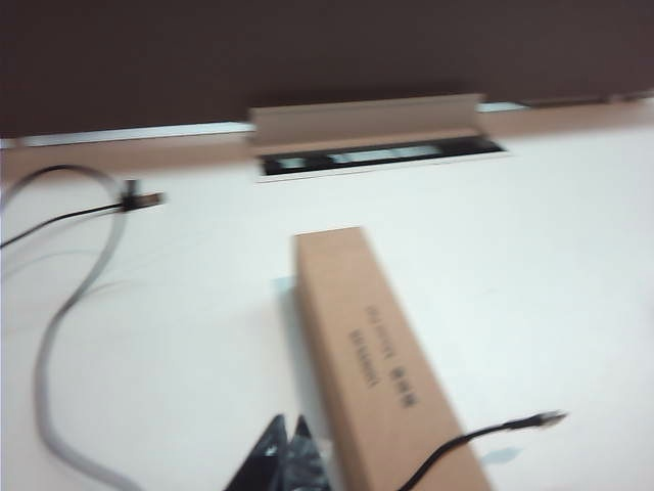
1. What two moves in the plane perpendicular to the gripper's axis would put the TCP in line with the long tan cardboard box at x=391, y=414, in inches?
Right by 1.7in, down by 5.8in
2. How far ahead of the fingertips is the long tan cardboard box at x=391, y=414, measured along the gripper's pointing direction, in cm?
13.3cm
